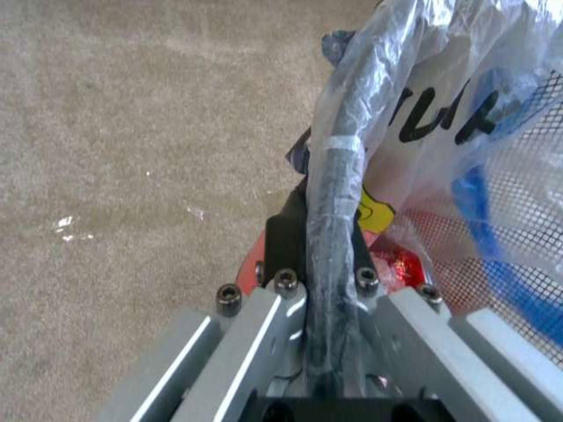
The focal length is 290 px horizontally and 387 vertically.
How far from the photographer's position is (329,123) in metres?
0.103

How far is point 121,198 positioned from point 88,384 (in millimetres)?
218

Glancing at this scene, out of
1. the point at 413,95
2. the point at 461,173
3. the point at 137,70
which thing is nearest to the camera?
the point at 413,95

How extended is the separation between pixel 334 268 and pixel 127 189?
1.619 ft

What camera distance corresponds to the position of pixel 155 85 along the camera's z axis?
602 millimetres

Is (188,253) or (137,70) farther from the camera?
(137,70)

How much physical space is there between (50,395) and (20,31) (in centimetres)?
53.9

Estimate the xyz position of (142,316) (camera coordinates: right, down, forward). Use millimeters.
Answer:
(-203, 119, 421)

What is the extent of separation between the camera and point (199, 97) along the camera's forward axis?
24.37 inches

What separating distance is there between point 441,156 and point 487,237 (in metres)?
0.078

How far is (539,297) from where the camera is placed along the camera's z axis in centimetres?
19.2

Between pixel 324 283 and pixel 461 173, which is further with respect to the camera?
pixel 461 173

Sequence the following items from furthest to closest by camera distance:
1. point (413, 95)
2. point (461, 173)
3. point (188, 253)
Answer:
point (188, 253) → point (461, 173) → point (413, 95)

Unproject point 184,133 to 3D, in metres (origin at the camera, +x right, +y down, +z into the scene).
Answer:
(-0.191, -0.113, 0.571)

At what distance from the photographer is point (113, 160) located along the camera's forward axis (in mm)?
509

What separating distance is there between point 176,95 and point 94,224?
260 millimetres

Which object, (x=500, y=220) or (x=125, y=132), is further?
(x=125, y=132)

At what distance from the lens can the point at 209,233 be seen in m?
0.500

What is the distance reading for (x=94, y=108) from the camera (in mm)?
542

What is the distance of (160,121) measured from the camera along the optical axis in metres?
0.568

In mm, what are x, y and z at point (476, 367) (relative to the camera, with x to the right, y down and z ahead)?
(42, 26, 61)

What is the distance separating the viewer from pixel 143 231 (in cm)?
47.2

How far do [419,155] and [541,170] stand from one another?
0.081 m
